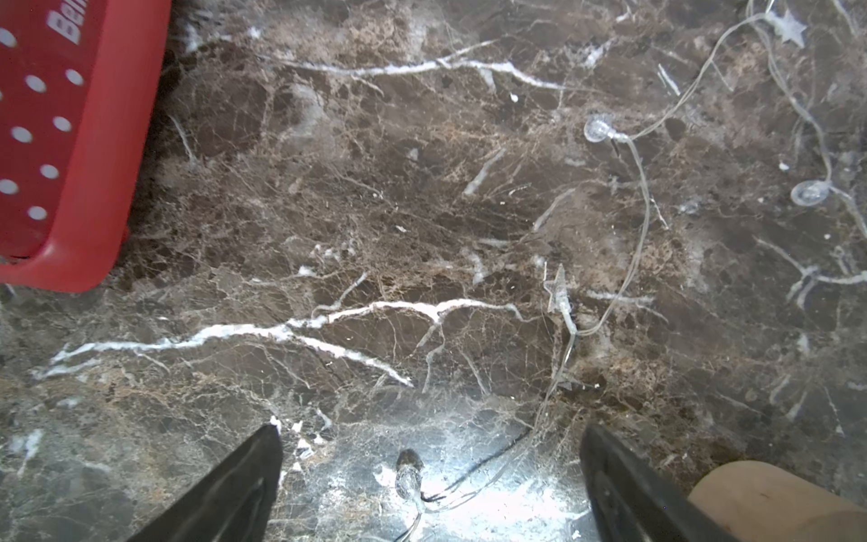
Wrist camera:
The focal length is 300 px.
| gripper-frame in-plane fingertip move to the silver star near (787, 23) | Right: 276 millimetres and up: 142 millimetres |
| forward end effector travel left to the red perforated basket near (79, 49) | 127 millimetres |
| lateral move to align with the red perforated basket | Left: 182 millimetres |
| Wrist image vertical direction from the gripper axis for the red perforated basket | Up |
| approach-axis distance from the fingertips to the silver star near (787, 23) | 226 millimetres |
